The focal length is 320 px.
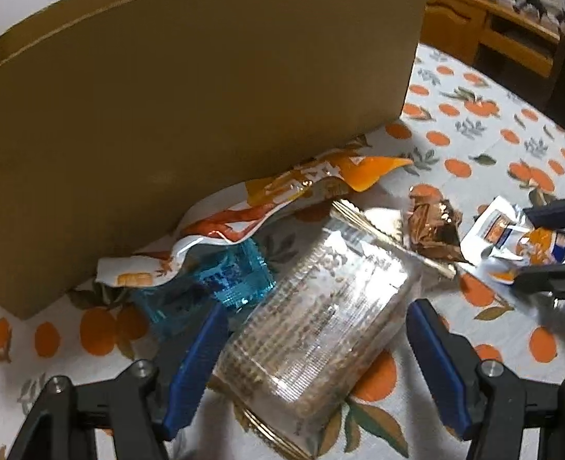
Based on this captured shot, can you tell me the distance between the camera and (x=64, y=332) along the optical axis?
13.8 cm

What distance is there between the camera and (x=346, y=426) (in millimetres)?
111

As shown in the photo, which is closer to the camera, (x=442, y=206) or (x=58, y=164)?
(x=58, y=164)

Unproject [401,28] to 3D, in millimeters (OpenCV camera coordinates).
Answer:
(70, -123, 157)

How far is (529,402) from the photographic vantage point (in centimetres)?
5.6

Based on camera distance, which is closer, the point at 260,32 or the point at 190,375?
the point at 190,375

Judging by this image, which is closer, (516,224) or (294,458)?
(294,458)

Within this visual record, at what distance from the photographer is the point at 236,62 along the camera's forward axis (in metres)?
0.123

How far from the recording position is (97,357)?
0.131 metres

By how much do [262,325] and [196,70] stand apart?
10.3 cm

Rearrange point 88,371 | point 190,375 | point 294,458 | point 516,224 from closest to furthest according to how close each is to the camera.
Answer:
point 190,375
point 294,458
point 88,371
point 516,224

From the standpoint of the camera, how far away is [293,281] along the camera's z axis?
0.122 metres

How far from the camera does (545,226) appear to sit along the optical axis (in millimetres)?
143

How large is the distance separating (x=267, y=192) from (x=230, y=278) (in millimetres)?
49

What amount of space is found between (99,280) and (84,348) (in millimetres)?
49

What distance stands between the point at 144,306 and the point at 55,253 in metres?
0.057

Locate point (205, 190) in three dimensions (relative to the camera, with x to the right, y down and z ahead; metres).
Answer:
(-0.042, -0.021, 0.169)

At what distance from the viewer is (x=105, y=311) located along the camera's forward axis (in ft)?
0.480

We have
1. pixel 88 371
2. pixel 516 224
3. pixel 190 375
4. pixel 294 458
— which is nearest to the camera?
pixel 190 375

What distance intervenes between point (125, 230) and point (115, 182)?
0.104 ft

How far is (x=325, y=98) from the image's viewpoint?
0.560 feet

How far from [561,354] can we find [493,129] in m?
0.199

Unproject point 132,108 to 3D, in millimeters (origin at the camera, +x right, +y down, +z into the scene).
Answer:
(-61, -47, 110)
